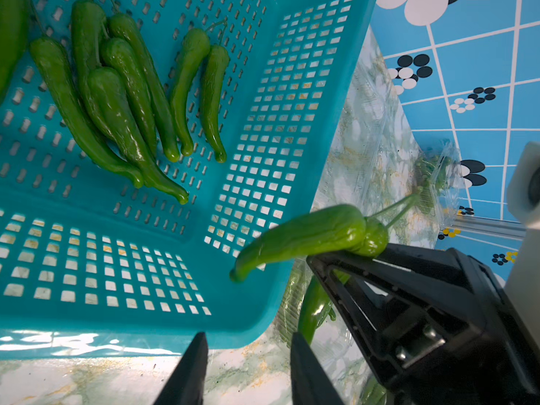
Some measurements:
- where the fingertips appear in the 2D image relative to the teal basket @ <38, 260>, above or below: below
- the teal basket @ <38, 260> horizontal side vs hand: left
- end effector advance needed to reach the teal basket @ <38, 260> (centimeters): 5.3
